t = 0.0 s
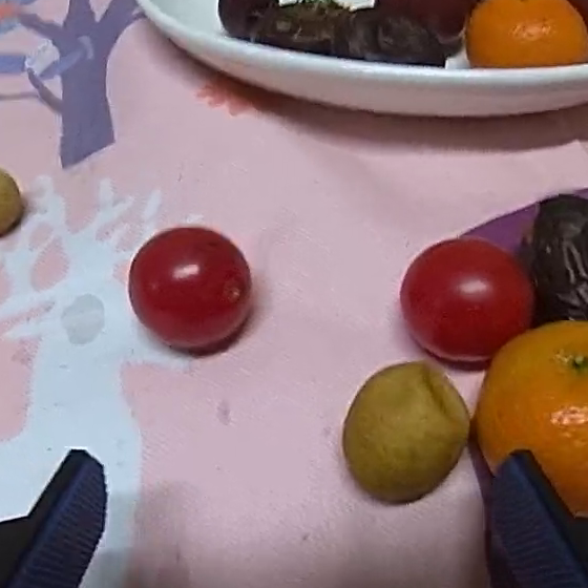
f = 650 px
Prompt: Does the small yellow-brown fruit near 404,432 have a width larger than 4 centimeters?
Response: no

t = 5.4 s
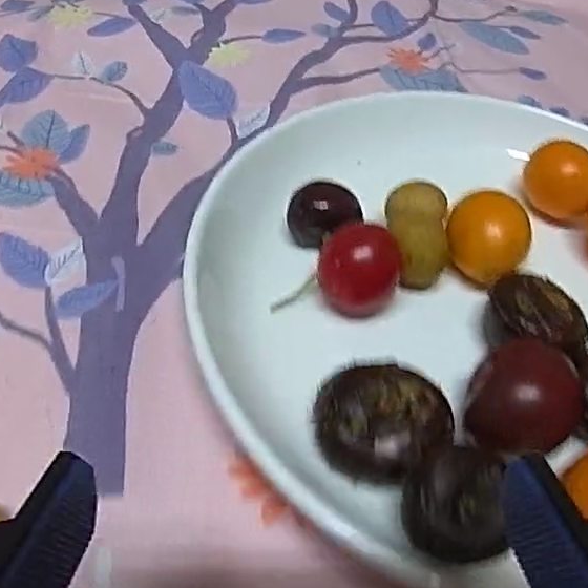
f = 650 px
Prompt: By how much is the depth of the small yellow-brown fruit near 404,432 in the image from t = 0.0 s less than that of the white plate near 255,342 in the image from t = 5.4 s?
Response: 9.4 centimeters

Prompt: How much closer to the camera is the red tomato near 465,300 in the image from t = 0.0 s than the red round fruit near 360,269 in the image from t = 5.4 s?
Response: 8.4 centimeters

